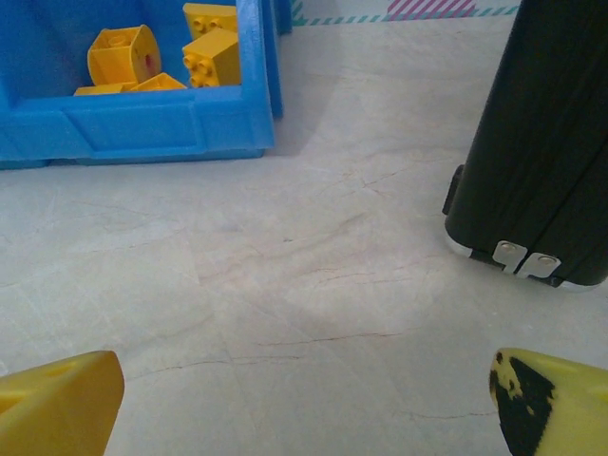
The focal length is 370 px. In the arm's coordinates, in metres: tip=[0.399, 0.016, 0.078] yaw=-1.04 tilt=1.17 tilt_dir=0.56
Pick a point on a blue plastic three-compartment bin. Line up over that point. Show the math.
Blue plastic three-compartment bin: pixel (47, 35)
Spot straight below the gripper: (315, 432)
Error right in the picture ≈ -0.158 m
Error up in the picture ≈ 0.207 m
Picture right, in the arm's axes = (cos(yaw), sin(yaw)) = (cos(-1.04), sin(-1.04)) = (0.506, -0.862)
Picture up, in the arm's axes = (-sin(yaw), cos(yaw)) = (0.862, 0.506)
Move = error right * picture right + error up * picture up = -0.158 * (0.506, -0.862) + 0.207 * (0.862, 0.506) = (0.098, 0.241) m
Target = tip + move = (0.399, 0.016) + (0.098, 0.241) = (0.497, 0.257) m
Distance to move = sqrt(0.098^2 + 0.241^2) = 0.260 m
Lined up before moving (within 0.02 m)? 0.260 >= 0.02, so no
